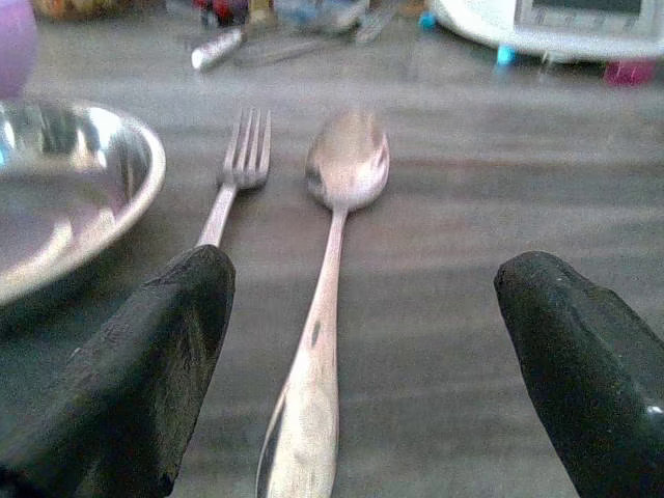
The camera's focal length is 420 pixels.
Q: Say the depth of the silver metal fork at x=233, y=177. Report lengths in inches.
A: 7.4
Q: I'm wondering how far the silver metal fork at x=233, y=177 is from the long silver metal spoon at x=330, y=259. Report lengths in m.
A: 0.066
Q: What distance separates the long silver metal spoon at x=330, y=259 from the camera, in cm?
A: 15.1
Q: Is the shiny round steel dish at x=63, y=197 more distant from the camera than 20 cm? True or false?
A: False
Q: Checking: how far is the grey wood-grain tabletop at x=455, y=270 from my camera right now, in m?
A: 0.156
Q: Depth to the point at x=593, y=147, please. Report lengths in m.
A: 0.243
